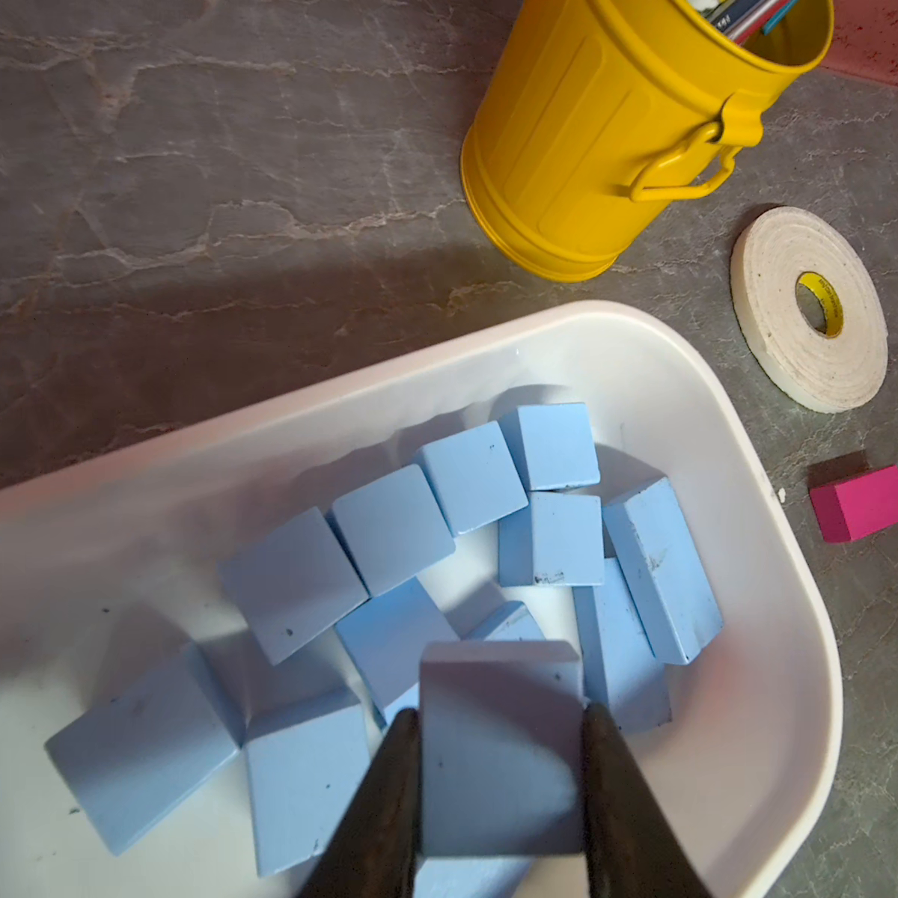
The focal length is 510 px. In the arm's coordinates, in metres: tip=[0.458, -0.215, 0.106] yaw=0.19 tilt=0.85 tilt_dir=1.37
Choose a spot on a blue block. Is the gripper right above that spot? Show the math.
Blue block: at (662, 566)
Where the gripper would land: (500, 729)
Gap right in the image ~ 0.088 m
Gap up in the image ~ 0.034 m
Image right, in the arm's axes = (cos(yaw), sin(yaw)) = (cos(0.19), sin(0.19)) = (0.982, 0.189)
Image up, in the arm's axes = (-sin(yaw), cos(yaw)) = (-0.189, 0.982)
Move = gap right * image right + gap up * image up = 0.088 * (0.982, 0.189) + 0.034 * (-0.189, 0.982) = (0.080, 0.050) m
Goal = tip + move = (0.458, -0.215) + (0.080, 0.050) = (0.538, -0.165) m
Length of the move = sqrt(0.080**2 + 0.050**2) = 0.094 m
Lined up (within 0.02 m)? 0.094 >= 0.02, so no
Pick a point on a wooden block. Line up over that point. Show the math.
Wooden block: at (502, 703)
Where the gripper would land: (500, 729)
Gap right in the image ~ -0.005 m
Gap up in the image ~ 0.006 m
Image right, in the arm's axes = (cos(yaw), sin(yaw)) = (cos(0.19), sin(0.19)) = (0.982, 0.189)
Image up, in the arm's axes = (-sin(yaw), cos(yaw)) = (-0.189, 0.982)
Move = gap right * image right + gap up * image up = -0.005 * (0.982, 0.189) + 0.006 * (-0.189, 0.982) = (-0.006, 0.005) m
Goal = tip + move = (0.458, -0.215) + (-0.006, 0.005) = (0.452, -0.210) m
Length of the move = sqrt((-0.006)**2 + 0.005**2) = 0.008 m
Already lined up (within 0.02 m)? 0.008 < 0.02, so yes
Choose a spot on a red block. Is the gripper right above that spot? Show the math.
Red block: at (861, 503)
Where the gripper would land: (500, 729)
Gap right in the image ~ 0.242 m
Gap up in the image ~ 0.069 m
Image right, in the arm's axes = (cos(yaw), sin(yaw)) = (cos(0.19), sin(0.19)) = (0.982, 0.189)
Image up, in the arm's axes = (-sin(yaw), cos(yaw)) = (-0.189, 0.982)
Move = gap right * image right + gap up * image up = 0.242 * (0.982, 0.189) + 0.069 * (-0.189, 0.982) = (0.225, 0.113) m
Goal = tip + move = (0.458, -0.215) + (0.225, 0.113) = (0.683, -0.102) m
Length of the move = sqrt(0.225**2 + 0.113**2) = 0.252 m
Lined up (within 0.02 m)? 0.252 >= 0.02, so no
